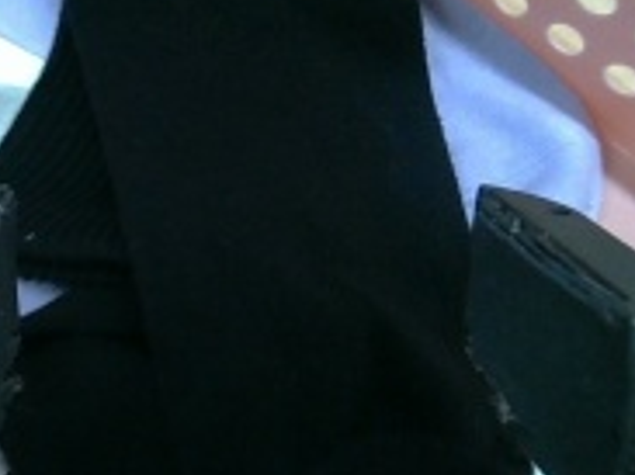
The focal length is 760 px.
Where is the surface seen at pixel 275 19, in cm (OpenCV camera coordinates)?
(-1.1, -5.4, 18.5)

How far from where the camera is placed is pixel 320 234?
6.74 inches

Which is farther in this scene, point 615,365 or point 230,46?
point 230,46

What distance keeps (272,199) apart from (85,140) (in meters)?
0.047

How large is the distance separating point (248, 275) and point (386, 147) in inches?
1.83

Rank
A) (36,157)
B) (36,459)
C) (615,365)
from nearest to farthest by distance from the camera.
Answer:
(615,365), (36,459), (36,157)

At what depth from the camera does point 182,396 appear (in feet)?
0.497

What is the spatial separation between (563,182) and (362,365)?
6.4 centimetres

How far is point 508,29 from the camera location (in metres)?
0.187

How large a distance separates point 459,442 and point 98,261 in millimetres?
83

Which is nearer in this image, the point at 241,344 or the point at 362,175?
the point at 241,344

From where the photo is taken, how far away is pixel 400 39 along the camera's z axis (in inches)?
7.45

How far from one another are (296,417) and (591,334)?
8.2cm

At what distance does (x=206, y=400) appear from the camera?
0.495 feet

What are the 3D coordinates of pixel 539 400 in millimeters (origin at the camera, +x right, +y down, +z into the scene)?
(24, 18, 92)

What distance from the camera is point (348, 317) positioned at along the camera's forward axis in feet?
0.537

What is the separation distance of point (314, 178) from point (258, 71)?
30 mm

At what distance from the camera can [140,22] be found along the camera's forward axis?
0.180 metres

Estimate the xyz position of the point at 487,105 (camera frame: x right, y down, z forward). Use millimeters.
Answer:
(39, -32, 188)

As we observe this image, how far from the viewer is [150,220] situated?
164 mm

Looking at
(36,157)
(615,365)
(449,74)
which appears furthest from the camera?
(449,74)

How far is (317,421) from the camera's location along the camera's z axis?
0.153 meters
